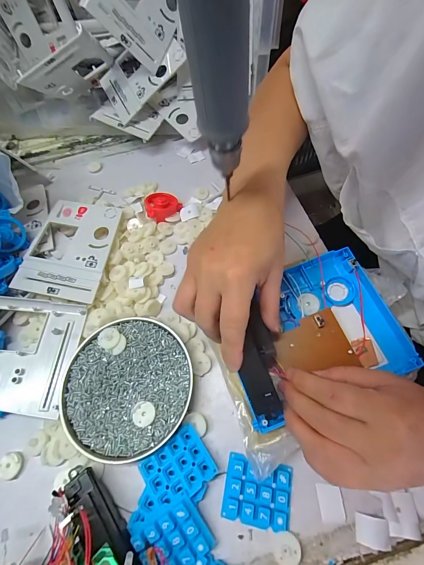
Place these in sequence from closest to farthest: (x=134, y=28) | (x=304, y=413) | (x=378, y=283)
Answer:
(x=304, y=413) → (x=378, y=283) → (x=134, y=28)

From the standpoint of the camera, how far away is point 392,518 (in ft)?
0.830

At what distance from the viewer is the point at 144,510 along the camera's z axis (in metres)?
0.267

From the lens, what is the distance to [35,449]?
30.3 centimetres

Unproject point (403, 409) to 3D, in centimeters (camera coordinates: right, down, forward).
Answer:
(13.2, 8.7, 20.2)

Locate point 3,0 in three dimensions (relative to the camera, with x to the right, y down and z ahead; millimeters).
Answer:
(-339, -460, 434)

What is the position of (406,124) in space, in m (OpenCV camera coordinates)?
(0.163, -0.133, 0.229)

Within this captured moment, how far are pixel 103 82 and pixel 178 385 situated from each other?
508 mm

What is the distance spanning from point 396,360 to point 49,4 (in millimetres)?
701

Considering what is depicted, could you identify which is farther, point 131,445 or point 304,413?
point 131,445

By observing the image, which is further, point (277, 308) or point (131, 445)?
point (131, 445)

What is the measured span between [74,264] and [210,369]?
217mm

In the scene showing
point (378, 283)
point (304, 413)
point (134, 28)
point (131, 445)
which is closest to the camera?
point (304, 413)

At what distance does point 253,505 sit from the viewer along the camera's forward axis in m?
0.265

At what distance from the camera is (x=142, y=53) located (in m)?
0.412

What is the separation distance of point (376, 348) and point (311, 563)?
0.620ft

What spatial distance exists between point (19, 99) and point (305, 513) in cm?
75.5

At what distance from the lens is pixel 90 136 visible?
503 mm

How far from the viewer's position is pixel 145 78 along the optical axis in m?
0.438

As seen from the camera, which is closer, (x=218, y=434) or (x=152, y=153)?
(x=218, y=434)

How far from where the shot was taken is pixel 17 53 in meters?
0.473

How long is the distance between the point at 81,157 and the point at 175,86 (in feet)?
0.684

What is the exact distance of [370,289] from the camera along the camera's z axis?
299mm
